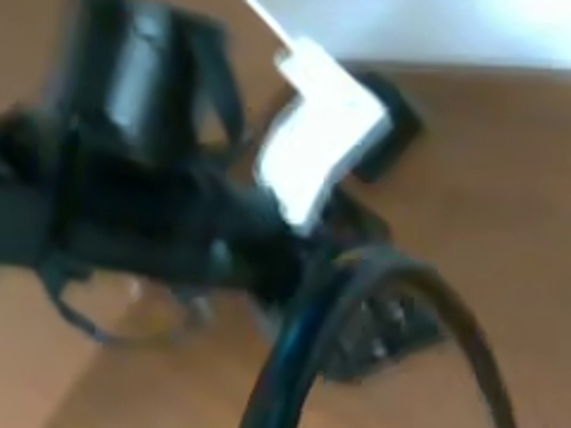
1. Which one is closer to the lens, the spot at (481, 60) or the spot at (550, 336), in this image? Answer in a sentence.
Depth-wise, of the spot at (481, 60) and the spot at (550, 336), the nearer is the spot at (550, 336).
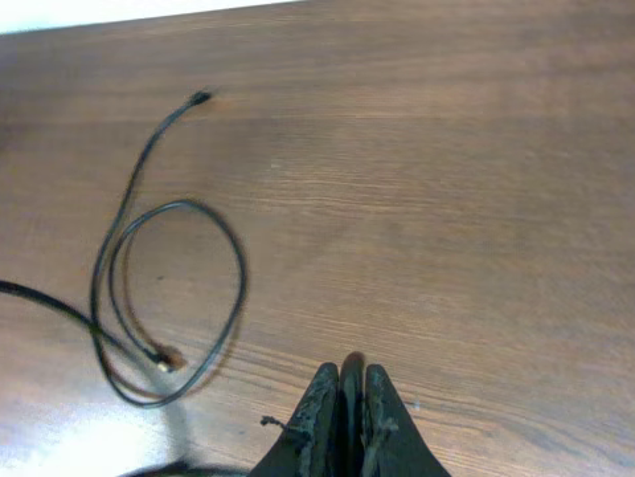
2. Which one is closer to the lens, the spot at (101, 138) or the spot at (626, 37), in this image? Answer in a sentence.
Depth-wise, of the spot at (101, 138) and the spot at (626, 37), the nearer is the spot at (626, 37).
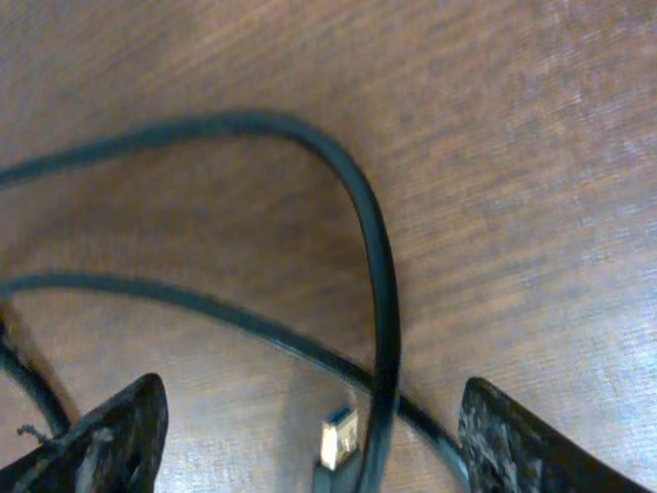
3. Which one is closer to the lens, the spot at (478, 247) or the spot at (93, 167), in this image? Answer in a sentence.
Depth-wise, of the spot at (478, 247) and the spot at (93, 167), the nearer is the spot at (478, 247).
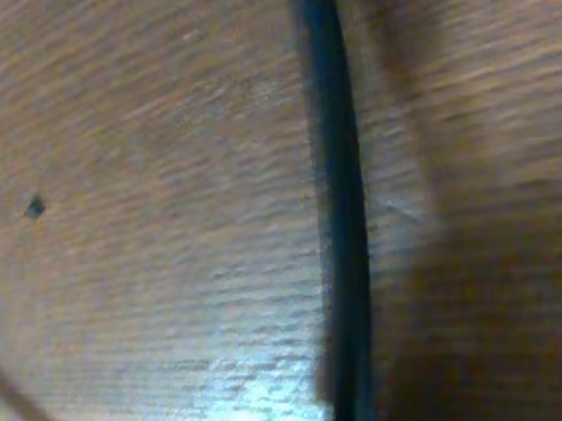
4. Which one is closer to the lens, the spot at (322, 132) or the spot at (4, 382), in this image? Answer in a sentence.
Depth-wise, of the spot at (322, 132) and the spot at (4, 382), the nearer is the spot at (322, 132).
